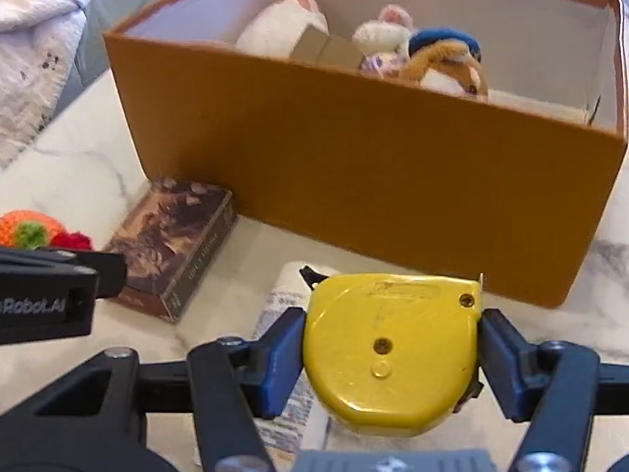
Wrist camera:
I need the width of the yellow tape measure located at <389, 344>.

3.9cm

The orange-rimmed cardboard box located at <435, 183> or the yellow tape measure located at <389, 344>: which one is nearer the camera?

The yellow tape measure is the nearer one.

